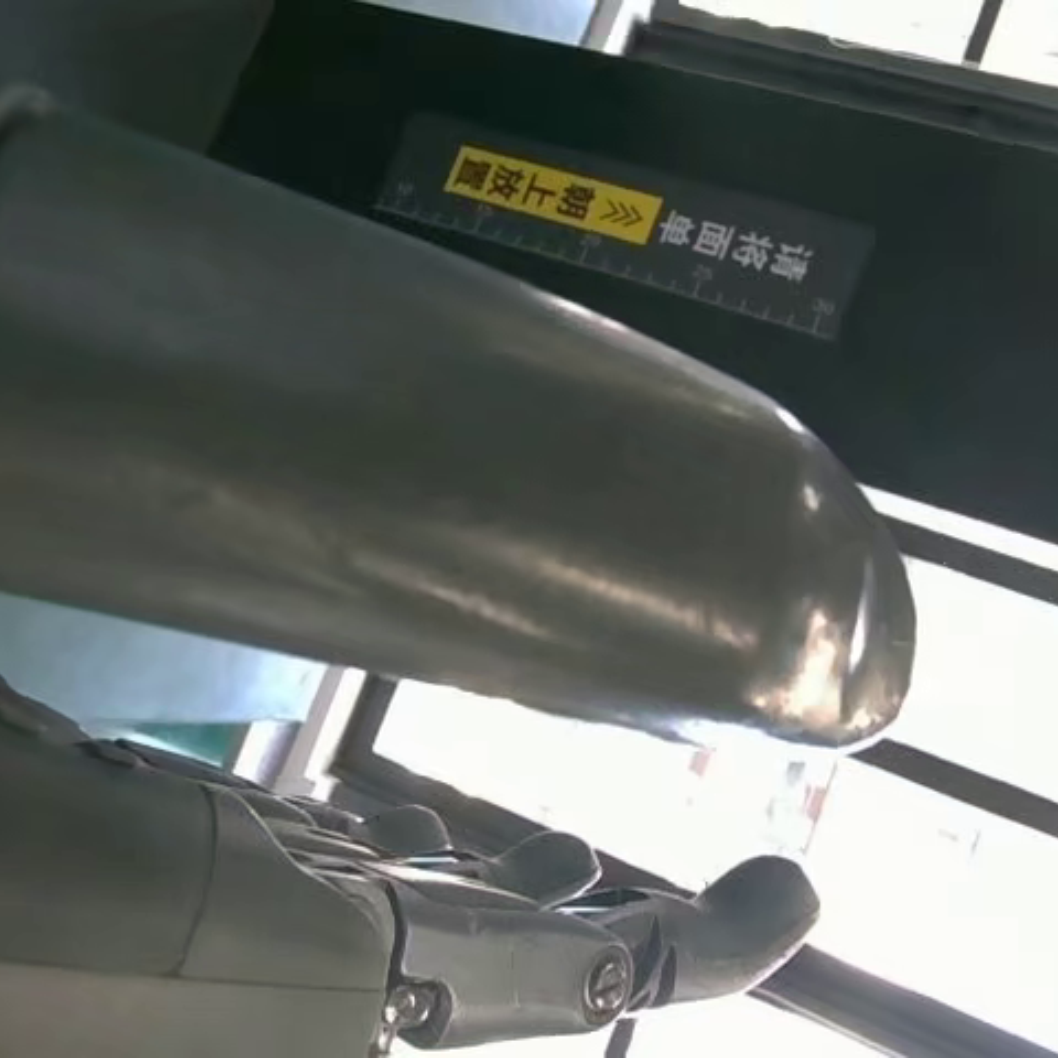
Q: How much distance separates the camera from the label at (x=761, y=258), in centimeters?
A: 36.4 centimeters.
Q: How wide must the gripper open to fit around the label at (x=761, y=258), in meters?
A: 0.045 meters.
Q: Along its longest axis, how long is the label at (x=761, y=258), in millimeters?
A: 197 millimeters.
